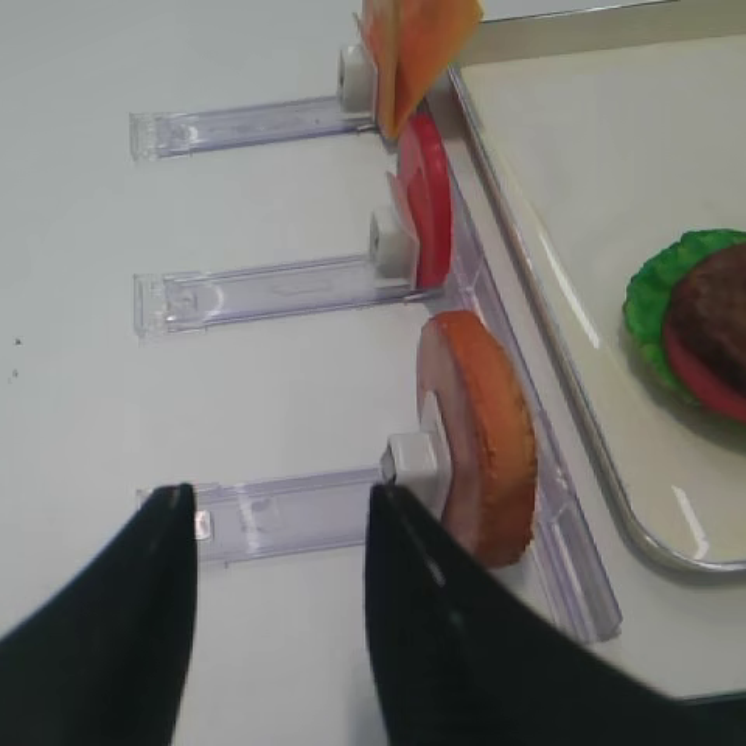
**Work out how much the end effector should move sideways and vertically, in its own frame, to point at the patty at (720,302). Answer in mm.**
193 millimeters right and 36 millimeters down

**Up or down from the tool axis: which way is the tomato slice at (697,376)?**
down

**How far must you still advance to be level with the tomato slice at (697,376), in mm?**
192 millimeters

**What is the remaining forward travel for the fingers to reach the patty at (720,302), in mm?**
210 millimeters

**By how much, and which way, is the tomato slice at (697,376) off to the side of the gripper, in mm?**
179 millimeters right

